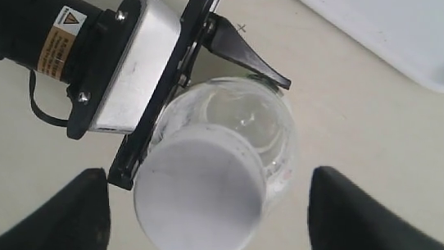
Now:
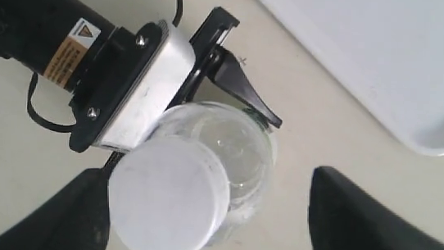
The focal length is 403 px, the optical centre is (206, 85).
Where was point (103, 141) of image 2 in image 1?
[98, 124]
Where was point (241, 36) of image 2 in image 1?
[236, 2]
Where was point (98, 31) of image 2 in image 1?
[84, 16]
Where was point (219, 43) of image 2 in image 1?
[212, 10]
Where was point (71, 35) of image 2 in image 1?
[57, 25]
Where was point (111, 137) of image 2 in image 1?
[106, 119]
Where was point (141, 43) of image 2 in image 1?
[120, 17]
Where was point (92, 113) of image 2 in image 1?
[83, 97]
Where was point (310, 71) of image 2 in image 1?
[312, 26]
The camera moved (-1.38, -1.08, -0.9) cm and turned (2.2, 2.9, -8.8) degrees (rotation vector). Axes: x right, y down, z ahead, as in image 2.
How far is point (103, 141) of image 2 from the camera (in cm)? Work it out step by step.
Same point in image 1: (98, 124)
Lens distortion: small
Corrected for the turn = (98, 124) rotated by (-2.2, -2.9, 8.8) degrees = (69, 121)
Disparity in x = 69 − 103 = -34 px
Pixels from centre = 69 − 206 = -137 px
Depth = (focal length × move right − pixels from centre × move ahead) ÷ disparity = (403 × (-1.38) − (-137) × (-0.9)) ÷ (-34) = (-556.14 − 123.3) ÷ (-34) = -679.44 ÷ (-34) = 20.0 cm
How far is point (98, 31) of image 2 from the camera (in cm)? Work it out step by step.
Same point in image 1: (84, 16)
Lens distortion: small
Corrected for the turn = (84, 16) rotated by (-2.2, -2.9, 8.8) degrees = (73, 11)
Disparity in x = 73 − 98 = -25 px
Pixels from centre = 73 − 206 = -133 px
Depth = (focal length × move right − pixels from centre × move ahead) ÷ disparity = (403 × (-1.38) − (-133) × (-0.9)) ÷ (-25) = (-556.14 − 119.7) ÷ (-25) = -675.84 ÷ (-25) = 27.0 cm
